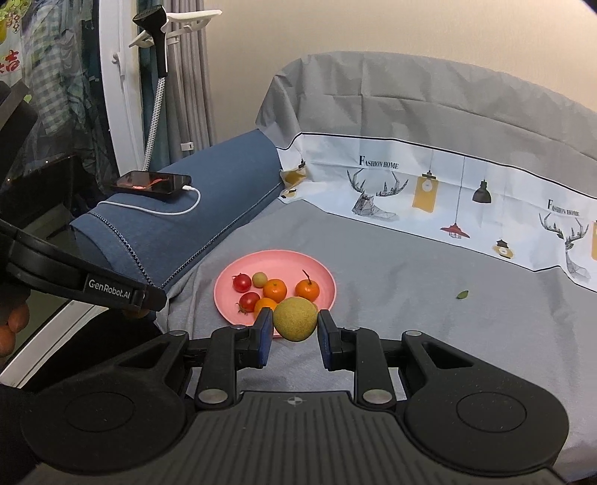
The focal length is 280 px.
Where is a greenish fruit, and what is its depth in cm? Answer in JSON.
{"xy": [295, 315], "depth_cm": 13.6}
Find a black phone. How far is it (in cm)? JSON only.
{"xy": [160, 185], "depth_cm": 44.7}
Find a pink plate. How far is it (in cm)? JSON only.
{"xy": [283, 265], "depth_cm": 51.8}
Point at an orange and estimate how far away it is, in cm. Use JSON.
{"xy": [274, 290], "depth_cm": 43.3}
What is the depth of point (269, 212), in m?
0.694
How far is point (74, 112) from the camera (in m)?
1.064
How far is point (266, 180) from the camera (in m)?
0.711
